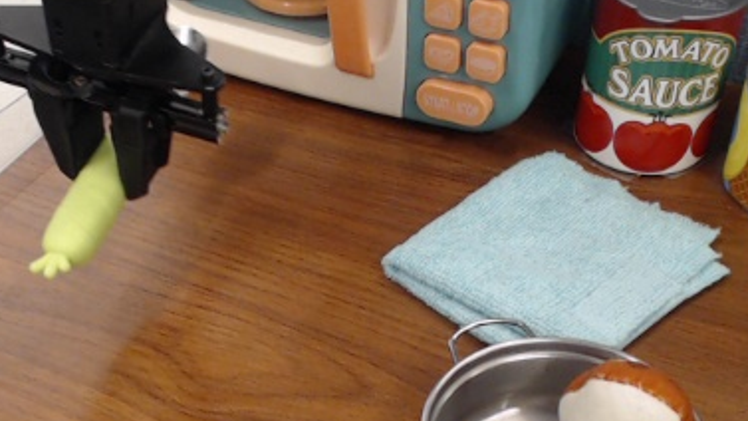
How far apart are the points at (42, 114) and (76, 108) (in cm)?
1.5
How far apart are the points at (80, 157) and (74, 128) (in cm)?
1.7
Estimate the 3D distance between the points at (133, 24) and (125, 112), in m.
0.033
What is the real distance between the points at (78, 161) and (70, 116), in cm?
2.5
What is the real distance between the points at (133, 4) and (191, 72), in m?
0.032
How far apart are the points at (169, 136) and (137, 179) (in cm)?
2.4
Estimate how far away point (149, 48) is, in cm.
46.2
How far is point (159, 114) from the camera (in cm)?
47.1
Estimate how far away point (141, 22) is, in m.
0.459
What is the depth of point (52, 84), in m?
0.471
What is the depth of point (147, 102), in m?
0.465
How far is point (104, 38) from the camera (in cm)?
44.0
